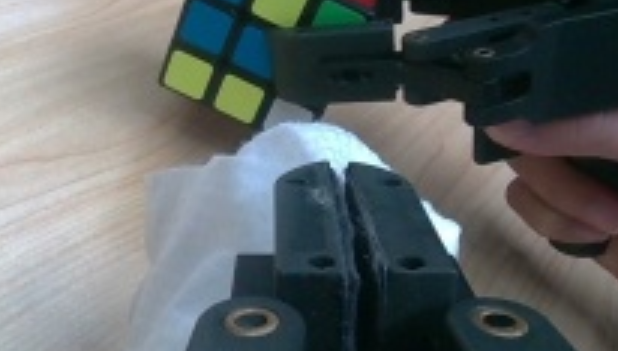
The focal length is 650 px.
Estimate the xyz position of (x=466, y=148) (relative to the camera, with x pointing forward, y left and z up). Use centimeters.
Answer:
(34.0, -8.0, 1.4)

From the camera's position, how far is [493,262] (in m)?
0.28

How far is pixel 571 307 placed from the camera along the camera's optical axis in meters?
0.28

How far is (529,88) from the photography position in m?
0.18

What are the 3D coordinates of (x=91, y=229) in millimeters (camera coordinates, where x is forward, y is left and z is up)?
(198, 67, -17)

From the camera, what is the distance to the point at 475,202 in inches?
12.12

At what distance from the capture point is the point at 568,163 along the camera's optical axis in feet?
0.78

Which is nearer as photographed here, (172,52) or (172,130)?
(172,52)

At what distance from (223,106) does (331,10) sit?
0.05 metres

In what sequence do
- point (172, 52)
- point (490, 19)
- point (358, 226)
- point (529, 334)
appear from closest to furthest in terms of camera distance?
1. point (529, 334)
2. point (358, 226)
3. point (490, 19)
4. point (172, 52)

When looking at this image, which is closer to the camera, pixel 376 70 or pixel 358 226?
pixel 358 226

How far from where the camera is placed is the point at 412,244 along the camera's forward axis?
0.08 meters

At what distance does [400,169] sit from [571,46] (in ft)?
0.41

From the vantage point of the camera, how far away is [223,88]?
220 mm

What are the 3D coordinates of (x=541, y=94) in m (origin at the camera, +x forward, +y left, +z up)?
(0.184, -0.064, 0.022)

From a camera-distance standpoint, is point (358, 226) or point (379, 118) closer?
point (358, 226)

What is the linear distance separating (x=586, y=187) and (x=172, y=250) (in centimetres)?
16.4

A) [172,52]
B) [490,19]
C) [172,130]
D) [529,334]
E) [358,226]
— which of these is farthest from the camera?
[172,130]

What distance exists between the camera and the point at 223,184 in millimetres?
129

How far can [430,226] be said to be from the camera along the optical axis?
0.291 feet

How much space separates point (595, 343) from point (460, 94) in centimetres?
14.9

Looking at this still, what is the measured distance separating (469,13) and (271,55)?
8.4cm
